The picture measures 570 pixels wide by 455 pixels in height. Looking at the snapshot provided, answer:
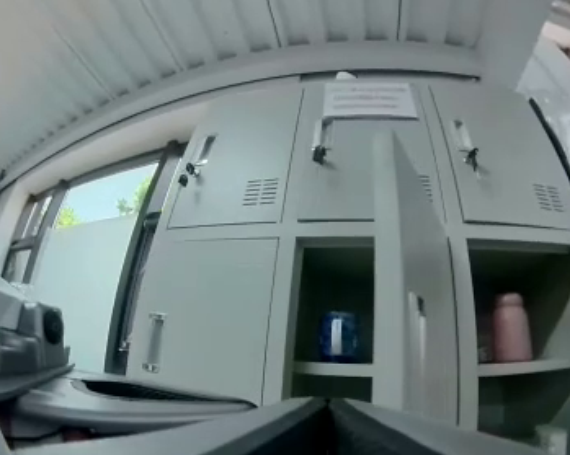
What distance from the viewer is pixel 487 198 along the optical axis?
0.37 m

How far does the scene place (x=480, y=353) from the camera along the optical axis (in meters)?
0.35

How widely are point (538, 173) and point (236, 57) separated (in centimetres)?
187.1

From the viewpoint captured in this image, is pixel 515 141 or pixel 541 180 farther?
pixel 515 141

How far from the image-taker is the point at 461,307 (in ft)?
0.98

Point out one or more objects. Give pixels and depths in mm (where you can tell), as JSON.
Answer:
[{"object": "bottle", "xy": [510, 328], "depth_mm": 311}, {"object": "mug", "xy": [342, 333], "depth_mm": 402}, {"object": "open locker door", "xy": [422, 313]}]

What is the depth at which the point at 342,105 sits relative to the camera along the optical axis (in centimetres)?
57.1

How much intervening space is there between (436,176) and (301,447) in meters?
0.48

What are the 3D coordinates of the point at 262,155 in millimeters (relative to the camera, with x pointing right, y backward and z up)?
(-52, -556, 159)

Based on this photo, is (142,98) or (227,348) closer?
(227,348)

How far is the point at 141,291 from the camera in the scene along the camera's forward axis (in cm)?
47.9

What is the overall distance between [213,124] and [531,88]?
1.98 meters

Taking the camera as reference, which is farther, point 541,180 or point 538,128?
point 538,128

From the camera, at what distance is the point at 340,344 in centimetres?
37.7

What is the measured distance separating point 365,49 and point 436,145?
4.258 feet

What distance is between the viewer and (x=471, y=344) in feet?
0.89

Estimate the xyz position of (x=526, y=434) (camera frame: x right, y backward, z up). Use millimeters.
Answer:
(558, -277, -473)

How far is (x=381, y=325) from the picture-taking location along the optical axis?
13.5cm
